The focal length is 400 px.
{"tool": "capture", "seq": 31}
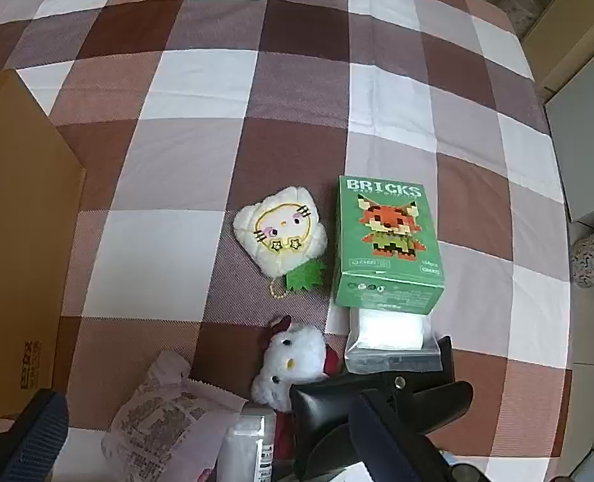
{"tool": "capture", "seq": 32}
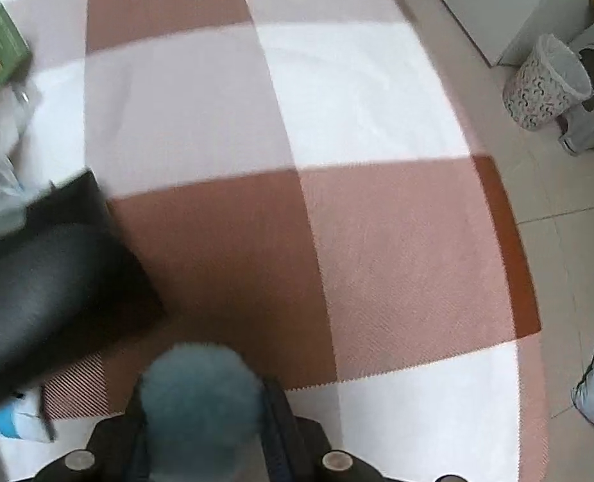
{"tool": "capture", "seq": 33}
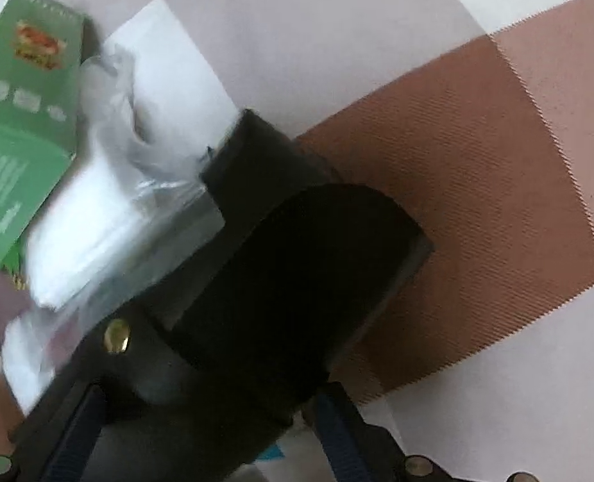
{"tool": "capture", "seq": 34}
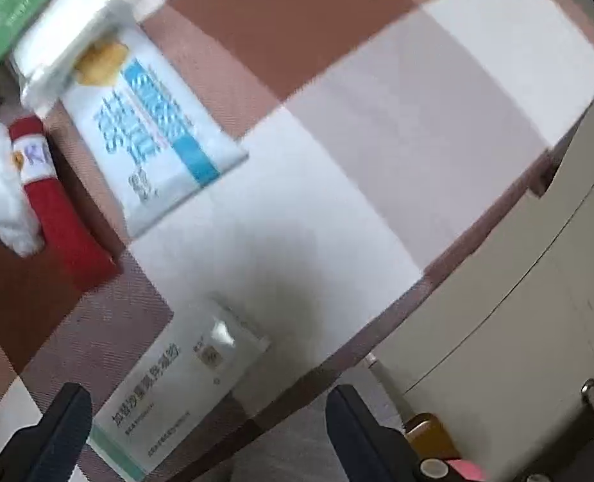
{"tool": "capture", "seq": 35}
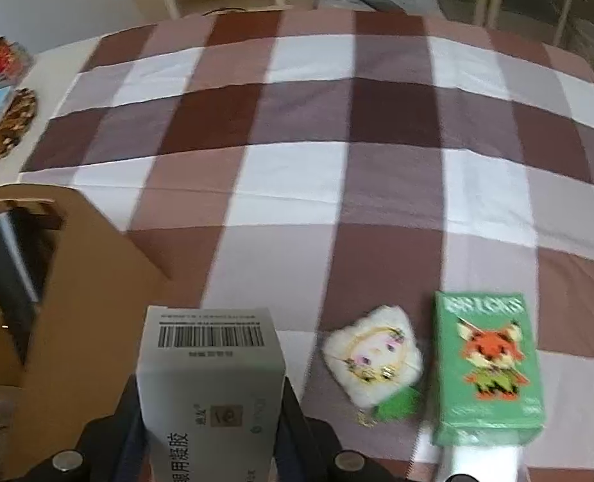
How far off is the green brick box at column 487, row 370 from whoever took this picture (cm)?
The depth is 20.5 centimeters.
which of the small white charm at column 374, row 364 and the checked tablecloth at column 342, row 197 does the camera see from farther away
Probably the checked tablecloth.
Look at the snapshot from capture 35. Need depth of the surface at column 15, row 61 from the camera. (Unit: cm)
I'd say 44.7 centimeters.
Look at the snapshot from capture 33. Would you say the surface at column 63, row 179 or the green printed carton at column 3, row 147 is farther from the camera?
It would be the surface at column 63, row 179.
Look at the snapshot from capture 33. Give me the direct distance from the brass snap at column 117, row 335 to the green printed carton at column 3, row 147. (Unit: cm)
Close to 6.0 centimeters.
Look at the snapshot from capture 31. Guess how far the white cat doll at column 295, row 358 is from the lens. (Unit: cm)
Roughly 25.3 centimeters from the viewpoint.
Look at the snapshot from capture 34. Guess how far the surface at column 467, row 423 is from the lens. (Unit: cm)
About 65.1 centimeters from the camera.
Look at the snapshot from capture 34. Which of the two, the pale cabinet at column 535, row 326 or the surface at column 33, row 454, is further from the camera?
The pale cabinet at column 535, row 326 sits farther back.
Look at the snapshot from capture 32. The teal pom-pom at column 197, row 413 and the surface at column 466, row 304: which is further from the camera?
The farther one is the surface at column 466, row 304.
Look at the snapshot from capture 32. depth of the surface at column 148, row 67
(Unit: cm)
It's roughly 17.5 centimeters from the lens.
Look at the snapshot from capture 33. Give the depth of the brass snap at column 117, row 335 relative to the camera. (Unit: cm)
The brass snap at column 117, row 335 sits about 8.6 centimeters away.
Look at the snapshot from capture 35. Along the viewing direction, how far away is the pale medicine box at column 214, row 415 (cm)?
Looks like 9.2 centimeters.
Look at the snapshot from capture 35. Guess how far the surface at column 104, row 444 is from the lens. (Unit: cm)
Depth: 7.2 centimeters.
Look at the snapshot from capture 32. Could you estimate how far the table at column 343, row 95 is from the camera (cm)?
18.2 centimeters, roughly.
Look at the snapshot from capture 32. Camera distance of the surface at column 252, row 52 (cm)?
About 18.4 centimeters.
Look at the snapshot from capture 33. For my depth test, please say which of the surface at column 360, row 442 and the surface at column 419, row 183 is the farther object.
Farther: the surface at column 419, row 183
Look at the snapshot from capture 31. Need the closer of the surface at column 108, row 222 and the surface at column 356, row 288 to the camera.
The surface at column 356, row 288 is in front.
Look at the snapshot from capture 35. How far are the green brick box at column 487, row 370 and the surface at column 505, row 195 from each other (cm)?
Estimated: 17.6 centimeters.
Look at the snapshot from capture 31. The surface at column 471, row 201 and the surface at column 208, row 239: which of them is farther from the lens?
The farther one is the surface at column 471, row 201.
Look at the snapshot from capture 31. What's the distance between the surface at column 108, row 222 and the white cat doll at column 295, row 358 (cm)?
18.1 centimeters
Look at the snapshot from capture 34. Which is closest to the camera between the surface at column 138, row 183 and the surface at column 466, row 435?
The surface at column 138, row 183 is closer.
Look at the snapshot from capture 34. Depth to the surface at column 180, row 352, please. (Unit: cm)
14.1 centimeters, roughly.
